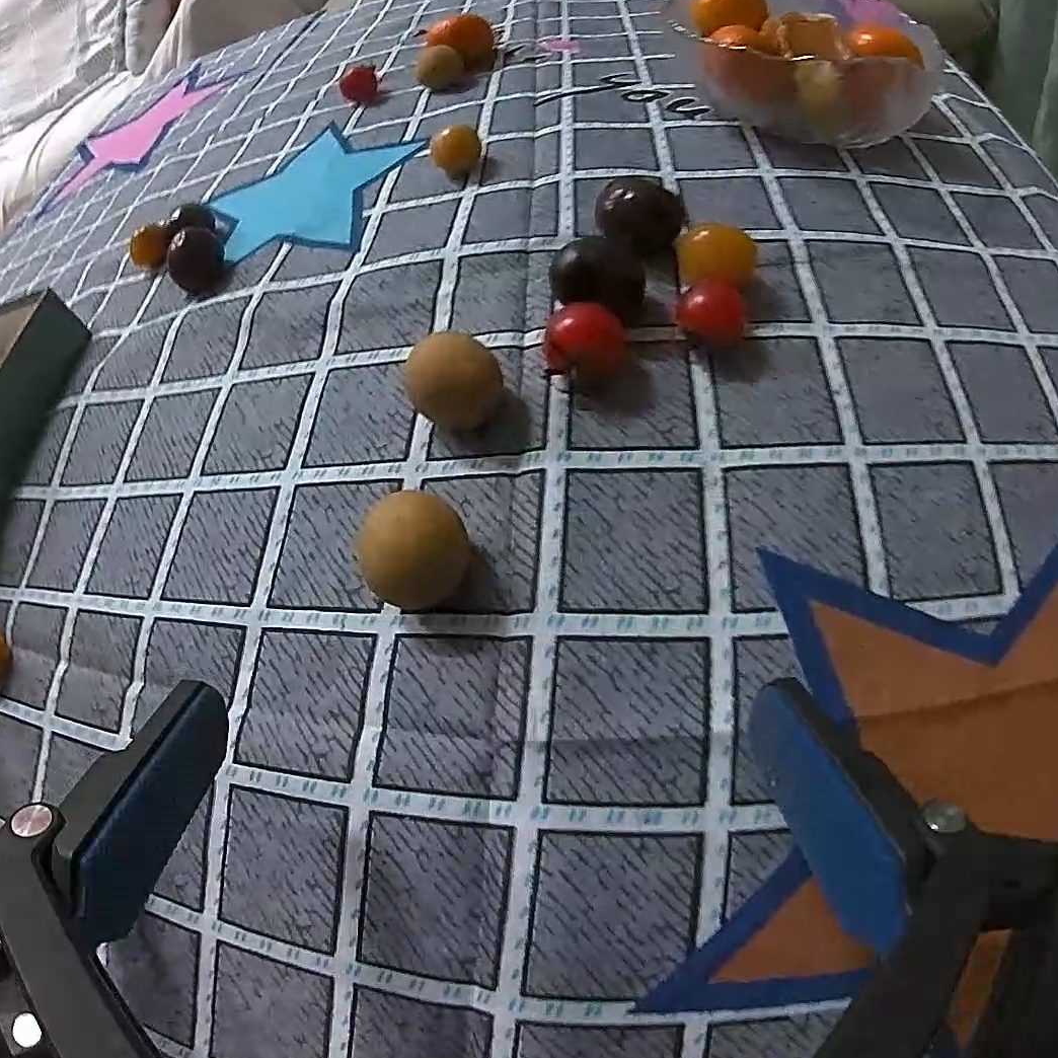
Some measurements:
If a scanner moves across this frame right to left, which of the blue star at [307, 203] or the red fruit at [583, 330] gets scanned earlier?
=> The red fruit.
Where, left or right, would the blue star be in a top-bottom flipped copy of the picture?
=> Left.
A laser rangefinder at the camera fires one pulse that strikes both the tan round fruit at [413, 550] and the blue star. Does the reflection off the tan round fruit at [413, 550] come back later?
=> No.
If the camera moved only as far as the tan round fruit at [413, 550] is away, would it still fall short of the blue star?
=> Yes.
In a photo editor, should I drag the red fruit at [583, 330] left or right to bring it horizontally closer to the tan round fruit at [413, 550]?
=> Left.
